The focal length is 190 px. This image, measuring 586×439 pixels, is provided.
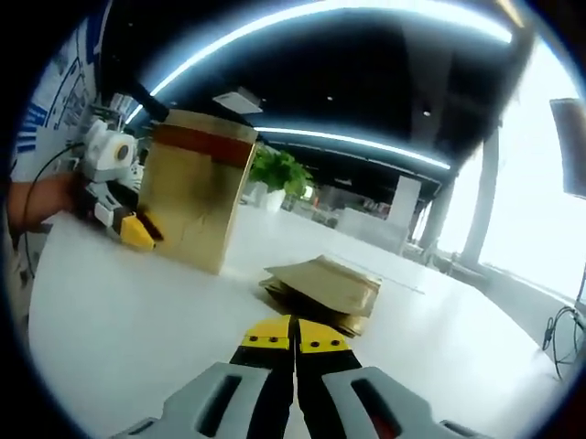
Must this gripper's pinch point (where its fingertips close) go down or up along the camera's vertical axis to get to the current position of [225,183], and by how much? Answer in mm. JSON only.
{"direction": "up", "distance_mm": 97}

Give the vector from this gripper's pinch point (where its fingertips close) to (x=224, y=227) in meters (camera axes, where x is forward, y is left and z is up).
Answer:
(0.065, 0.092, 0.053)

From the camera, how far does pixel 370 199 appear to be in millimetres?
5864

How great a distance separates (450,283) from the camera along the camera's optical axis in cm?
59.9

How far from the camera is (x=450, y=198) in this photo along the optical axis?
10.909ft

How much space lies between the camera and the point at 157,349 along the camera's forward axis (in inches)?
3.01

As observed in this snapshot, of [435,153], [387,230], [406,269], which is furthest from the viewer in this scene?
[435,153]

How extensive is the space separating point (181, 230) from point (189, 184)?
5.2 centimetres

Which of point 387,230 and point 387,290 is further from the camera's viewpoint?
point 387,230

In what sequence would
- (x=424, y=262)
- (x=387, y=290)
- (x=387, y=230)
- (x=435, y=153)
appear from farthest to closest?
(x=435, y=153) → (x=424, y=262) → (x=387, y=230) → (x=387, y=290)

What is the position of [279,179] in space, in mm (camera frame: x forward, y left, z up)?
(894, 103, 212)

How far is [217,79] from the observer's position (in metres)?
2.810

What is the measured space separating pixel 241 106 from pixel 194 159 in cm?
446.8

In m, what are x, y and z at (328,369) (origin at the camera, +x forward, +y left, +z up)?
(0.061, -0.011, -0.058)

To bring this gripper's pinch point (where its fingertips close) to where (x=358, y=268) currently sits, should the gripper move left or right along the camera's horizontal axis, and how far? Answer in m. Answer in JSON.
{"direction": "right", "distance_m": 0.123}

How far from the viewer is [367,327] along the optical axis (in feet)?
0.628

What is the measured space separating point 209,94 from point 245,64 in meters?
1.689

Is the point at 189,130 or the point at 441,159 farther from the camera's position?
the point at 441,159

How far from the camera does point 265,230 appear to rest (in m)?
0.522

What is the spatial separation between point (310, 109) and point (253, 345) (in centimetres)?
413.4

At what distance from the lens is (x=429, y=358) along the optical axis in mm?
140

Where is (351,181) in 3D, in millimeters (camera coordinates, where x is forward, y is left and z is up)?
(6020, -1590, 1392)

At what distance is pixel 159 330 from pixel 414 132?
3.959 meters

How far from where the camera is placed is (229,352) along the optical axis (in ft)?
0.346

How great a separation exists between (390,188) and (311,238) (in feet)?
18.968

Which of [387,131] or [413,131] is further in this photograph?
[387,131]

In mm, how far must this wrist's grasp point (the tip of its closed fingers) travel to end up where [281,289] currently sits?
71
